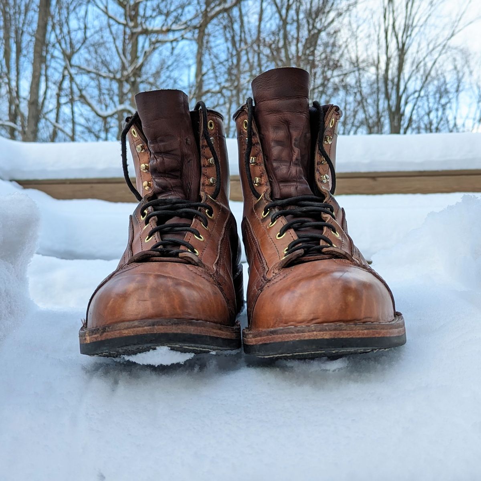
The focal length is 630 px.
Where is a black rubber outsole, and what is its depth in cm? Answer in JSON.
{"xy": [158, 341], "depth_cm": 42.7}
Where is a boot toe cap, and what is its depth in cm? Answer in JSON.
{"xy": [158, 295], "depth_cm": 43.7}
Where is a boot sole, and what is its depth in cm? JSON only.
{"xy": [158, 337], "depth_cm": 42.6}
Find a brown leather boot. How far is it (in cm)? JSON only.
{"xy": [304, 234], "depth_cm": 50.0}
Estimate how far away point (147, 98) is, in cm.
51.6
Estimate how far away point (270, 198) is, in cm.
54.1
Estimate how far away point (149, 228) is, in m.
0.516
